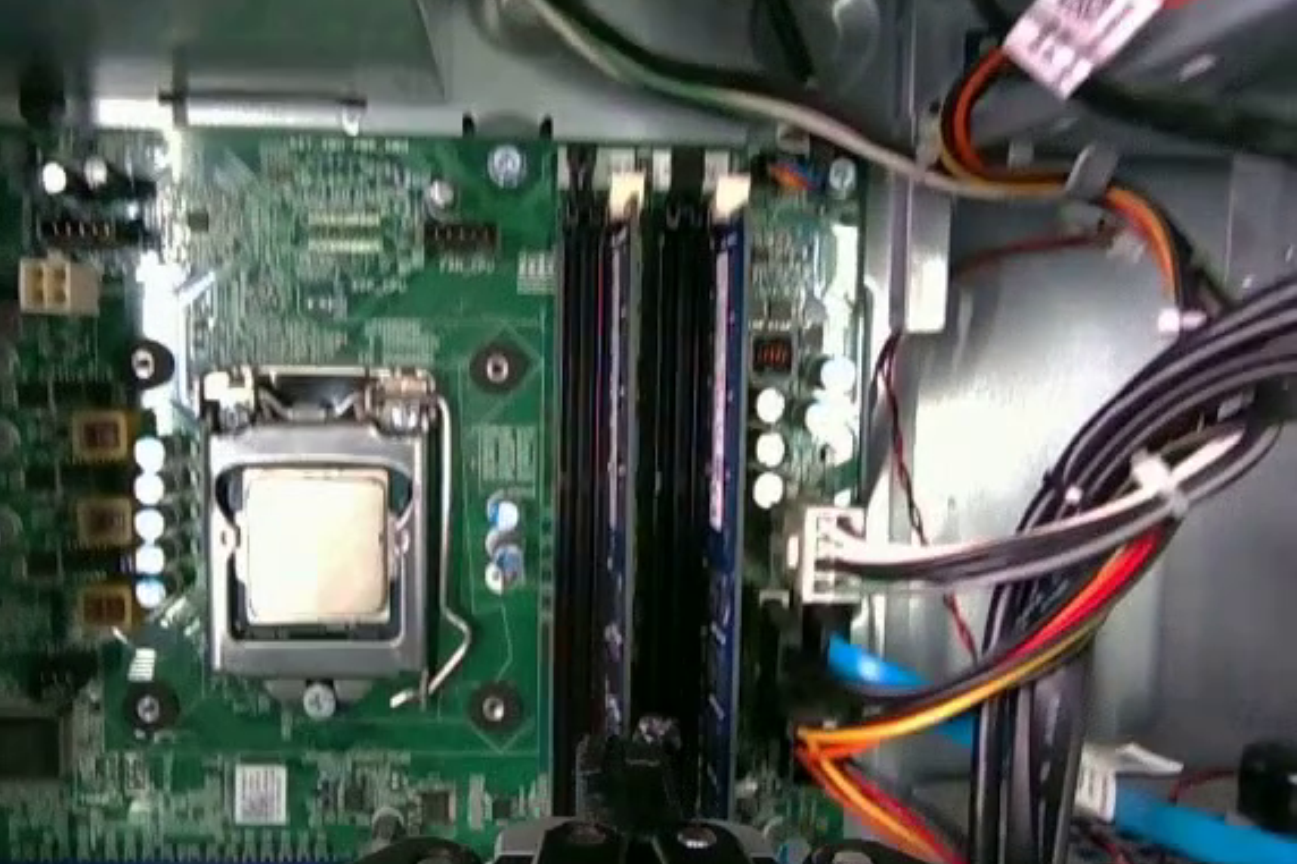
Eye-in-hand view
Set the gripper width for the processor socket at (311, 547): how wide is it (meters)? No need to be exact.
0.03 m.

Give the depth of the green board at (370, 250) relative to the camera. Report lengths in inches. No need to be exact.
8 in.

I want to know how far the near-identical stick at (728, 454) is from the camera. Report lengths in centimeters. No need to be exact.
18 cm.

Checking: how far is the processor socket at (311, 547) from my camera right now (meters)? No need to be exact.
0.19 m.

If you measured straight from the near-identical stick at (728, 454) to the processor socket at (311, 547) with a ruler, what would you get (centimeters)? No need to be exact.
9 cm.

